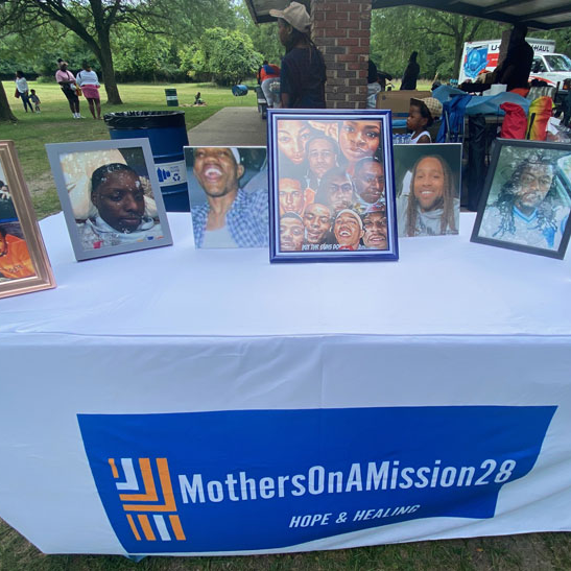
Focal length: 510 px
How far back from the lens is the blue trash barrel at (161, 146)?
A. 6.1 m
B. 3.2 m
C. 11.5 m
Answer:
B
